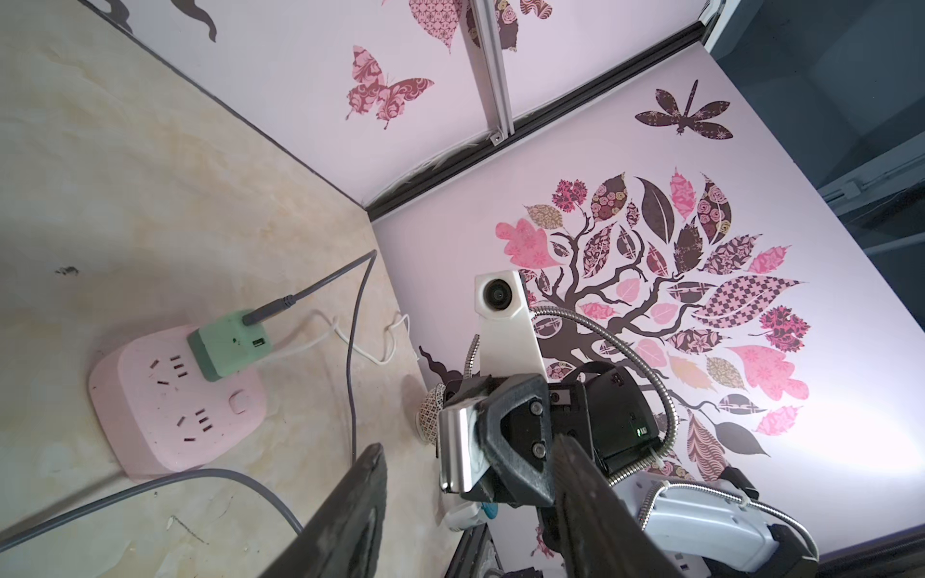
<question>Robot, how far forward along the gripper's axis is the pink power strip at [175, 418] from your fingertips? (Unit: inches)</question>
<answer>4</answer>
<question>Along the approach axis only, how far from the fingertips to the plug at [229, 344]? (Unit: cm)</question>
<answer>14</answer>
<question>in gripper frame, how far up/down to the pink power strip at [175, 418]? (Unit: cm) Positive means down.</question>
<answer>9</answer>
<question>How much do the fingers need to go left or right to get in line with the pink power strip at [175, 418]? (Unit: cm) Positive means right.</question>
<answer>-20</answer>
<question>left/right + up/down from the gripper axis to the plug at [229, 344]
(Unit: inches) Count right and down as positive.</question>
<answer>[-7, 3]</answer>
